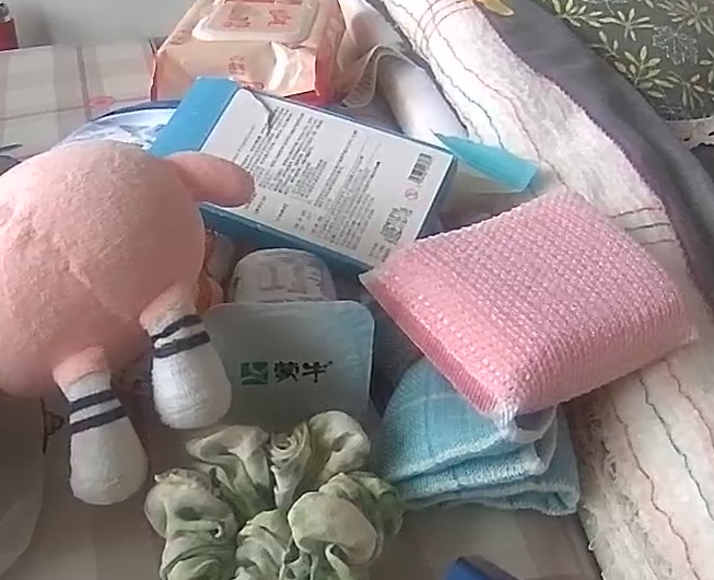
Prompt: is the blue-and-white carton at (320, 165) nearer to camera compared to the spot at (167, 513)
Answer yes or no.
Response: no

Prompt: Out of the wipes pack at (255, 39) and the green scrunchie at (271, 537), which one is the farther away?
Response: the wipes pack

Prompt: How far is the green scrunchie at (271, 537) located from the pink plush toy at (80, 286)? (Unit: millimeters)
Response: 107 millimeters

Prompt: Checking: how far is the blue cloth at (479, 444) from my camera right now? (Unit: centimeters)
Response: 28.1 centimeters

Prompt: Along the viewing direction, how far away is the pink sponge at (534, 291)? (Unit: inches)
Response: 11.9 inches

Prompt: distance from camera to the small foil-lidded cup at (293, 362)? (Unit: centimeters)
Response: 31.0 centimeters

